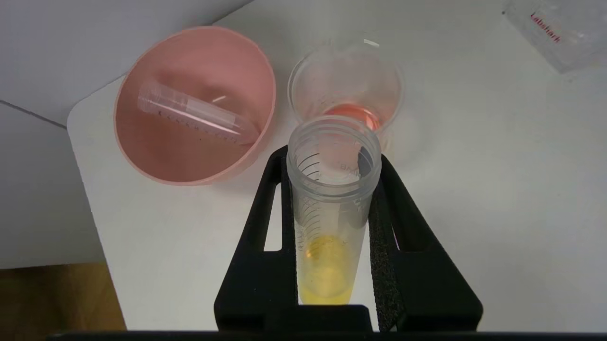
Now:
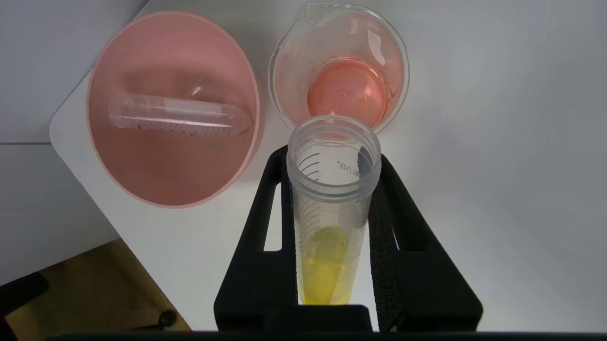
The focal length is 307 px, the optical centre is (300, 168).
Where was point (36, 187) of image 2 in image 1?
[29, 168]
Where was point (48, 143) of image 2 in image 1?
[64, 126]
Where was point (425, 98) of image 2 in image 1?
[414, 146]
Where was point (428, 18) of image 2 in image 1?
[424, 85]
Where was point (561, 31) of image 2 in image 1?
[529, 114]
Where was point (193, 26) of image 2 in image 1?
[233, 44]
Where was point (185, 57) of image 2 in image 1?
[216, 71]
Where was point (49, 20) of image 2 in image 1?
[116, 19]
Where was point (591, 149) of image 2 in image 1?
[555, 216]
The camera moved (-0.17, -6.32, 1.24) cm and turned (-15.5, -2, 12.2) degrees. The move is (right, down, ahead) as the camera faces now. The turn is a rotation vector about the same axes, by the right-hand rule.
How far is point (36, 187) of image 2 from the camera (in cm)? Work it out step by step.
Same point in image 1: (29, 168)
Lens distortion: small
Without the rotation = (29, 168) rotated by (15.5, 2, -12.2) degrees = (42, 141)
Shift in y = 141 - 187 = -46 px
Pixels from centre = 141 - 168 = -27 px
Depth = (focal length * move down - pixels from centre * move ahead) / shift = (307 * (-6.32) - (-27) * 1.24) / (-46) = (-1940.24 - (-33.48)) / (-46) = -1906.76 / (-46) = 41.5 cm
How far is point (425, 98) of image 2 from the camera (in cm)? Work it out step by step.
Same point in image 1: (414, 146)
Lens distortion: small
Without the rotation = (414, 146) rotated by (15.5, 2, -12.2) degrees = (418, 31)
Shift in y = 31 - 98 = -67 px
Pixels from centre = 31 - 168 = -137 px
Depth = (focal length * move down - pixels from centre * move ahead) / shift = (307 * (-6.32) - (-137) * 1.24) / (-67) = (-1940.24 - (-169.88)) / (-67) = -1770.36 / (-67) = 26.4 cm
